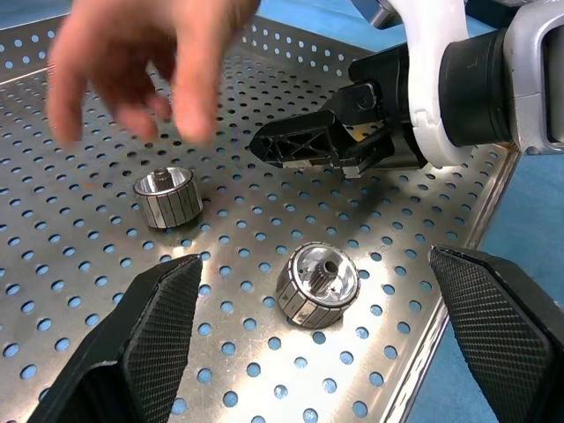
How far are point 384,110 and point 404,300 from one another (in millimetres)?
96

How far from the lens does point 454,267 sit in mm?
94

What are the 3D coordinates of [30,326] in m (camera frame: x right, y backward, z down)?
(-0.115, -0.156, 0.052)

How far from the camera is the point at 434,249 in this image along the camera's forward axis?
0.11m

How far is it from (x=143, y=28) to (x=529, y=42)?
0.16 m

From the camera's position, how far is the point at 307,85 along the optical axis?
1.071 feet

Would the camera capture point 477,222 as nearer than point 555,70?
No

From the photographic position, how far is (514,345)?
0.222 feet

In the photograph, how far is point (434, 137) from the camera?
0.15 metres

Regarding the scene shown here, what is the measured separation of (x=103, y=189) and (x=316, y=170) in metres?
0.14

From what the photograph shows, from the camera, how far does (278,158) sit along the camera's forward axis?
0.20 meters

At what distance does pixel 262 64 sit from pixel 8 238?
260 millimetres

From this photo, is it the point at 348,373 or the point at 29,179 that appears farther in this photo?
the point at 29,179

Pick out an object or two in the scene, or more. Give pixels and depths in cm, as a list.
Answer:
- roller (317, 283): 15.8 cm

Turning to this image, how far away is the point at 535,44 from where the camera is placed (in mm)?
118

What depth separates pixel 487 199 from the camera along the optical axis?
0.23m

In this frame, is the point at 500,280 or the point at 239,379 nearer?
the point at 500,280

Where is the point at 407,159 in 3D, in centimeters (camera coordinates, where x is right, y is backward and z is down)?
(6.6, -18.2, -2.8)
